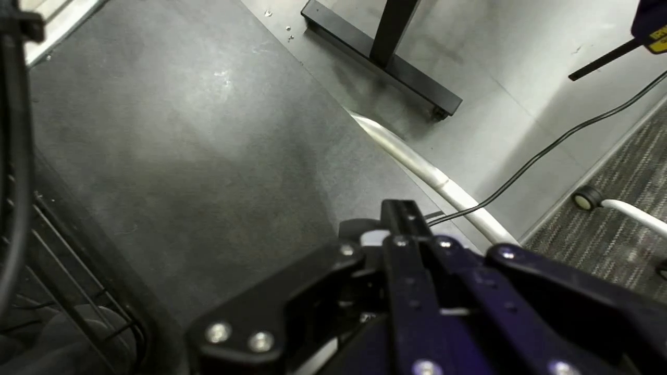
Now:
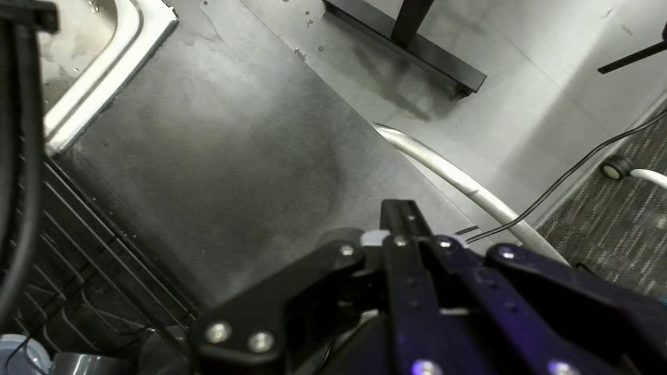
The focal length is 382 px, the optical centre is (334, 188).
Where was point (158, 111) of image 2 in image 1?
[100, 68]
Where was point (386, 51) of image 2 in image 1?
[364, 71]
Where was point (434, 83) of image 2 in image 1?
[411, 105]
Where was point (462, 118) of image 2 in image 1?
[438, 141]
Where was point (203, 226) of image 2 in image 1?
[139, 199]
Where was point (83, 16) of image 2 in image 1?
out of view
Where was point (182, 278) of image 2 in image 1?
[109, 258]
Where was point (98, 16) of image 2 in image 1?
out of view
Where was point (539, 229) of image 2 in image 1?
hidden
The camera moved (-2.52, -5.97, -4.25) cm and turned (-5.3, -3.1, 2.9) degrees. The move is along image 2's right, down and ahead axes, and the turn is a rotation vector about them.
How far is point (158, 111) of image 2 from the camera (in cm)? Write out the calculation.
Same point in image 1: (100, 68)
Lens distortion: small
With the camera's turn undone = (100, 68) rotated by (5.3, 3.1, -2.9) degrees = (114, 44)
Shift in y = 44 - 111 = -67 px
Pixels from centre = 44 - 188 = -144 px
Depth = (focal length · move down - pixels from centre · move ahead) / shift = (382 · (-5.97) - (-144) · (-4.25)) / (-67) = (-2280.54 - 612) / (-67) = -2892.54 / (-67) = 43.2 cm
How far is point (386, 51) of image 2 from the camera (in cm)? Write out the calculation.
Same point in image 1: (364, 71)
Lens distortion: small
With the camera's turn undone = (364, 71) rotated by (5.3, 3.1, -2.9) degrees = (379, 28)
Shift in y = 28 - 51 = -23 px
Pixels from centre = 28 - 188 = -160 px
Depth = (focal length · move down - pixels from centre · move ahead) / shift = (382 · (-5.97) - (-160) · (-4.25)) / (-23) = (-2280.54 - 680) / (-23) = -2960.54 / (-23) = 128.7 cm
